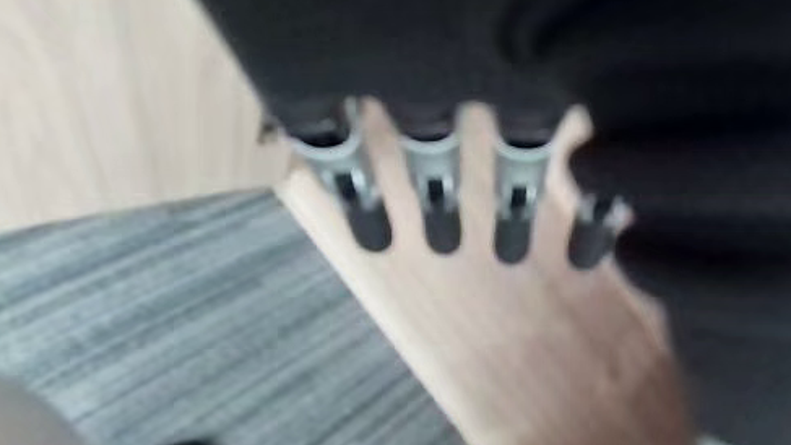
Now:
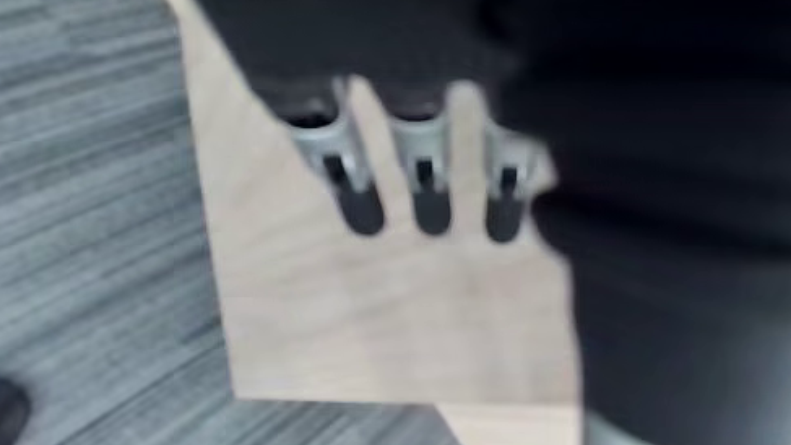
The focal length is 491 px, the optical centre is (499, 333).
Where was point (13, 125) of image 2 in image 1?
[122, 292]
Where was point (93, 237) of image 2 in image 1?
[188, 385]
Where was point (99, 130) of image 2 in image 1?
[197, 286]
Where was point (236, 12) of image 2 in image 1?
on the gripper
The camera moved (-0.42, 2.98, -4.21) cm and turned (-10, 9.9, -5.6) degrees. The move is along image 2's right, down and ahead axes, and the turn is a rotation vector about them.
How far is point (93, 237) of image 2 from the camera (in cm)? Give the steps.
In image 1: (188, 385)
Lens distortion: small
Without the rotation = (188, 385) rotated by (10, -9.9, 5.6) degrees = (52, 261)
Disparity in x = 52 - 93 = -41 px
Pixels from centre = 52 - 499 = -447 px
Depth = (focal length · move right - pixels from centre · move ahead) / disparity = (491 · (-0.42) - (-447) · (-4.21)) / (-41) = (-206.22 - 1881.87) / (-41) = -2088.09 / (-41) = 50.9 cm
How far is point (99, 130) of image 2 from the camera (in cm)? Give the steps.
In image 1: (197, 286)
Lens distortion: small
Without the rotation = (197, 286) rotated by (10, -9.9, 5.6) degrees = (60, 144)
Disparity in x = 60 - 99 = -39 px
Pixels from centre = 60 - 499 = -439 px
Depth = (focal length · move right - pixels from centre · move ahead) / disparity = (491 · (-0.42) - (-439) · (-4.21)) / (-39) = (-206.22 - 1848.19) / (-39) = -2054.41 / (-39) = 52.7 cm
